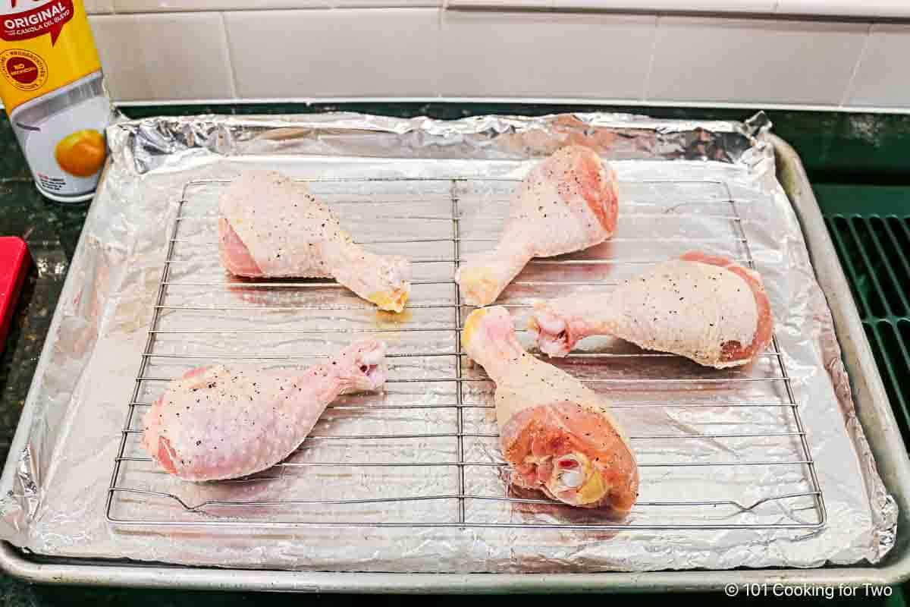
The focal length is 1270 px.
Can I get the width of the raw chicken drumstick at (249, 413)? Use a full sentence. -> The physical width of the raw chicken drumstick at (249, 413) comes out to 2.2 inches.
I need the length of the raw chicken drumstick at (249, 413). Use a full sentence. -> The true length of the raw chicken drumstick at (249, 413), not its pixel size, is 5.3 inches.
I'd like the distance from the camera to the raw chicken drumstick at (249, 413). Use a full sentence. -> The photo places the raw chicken drumstick at (249, 413) at a depth of 26.8 inches.
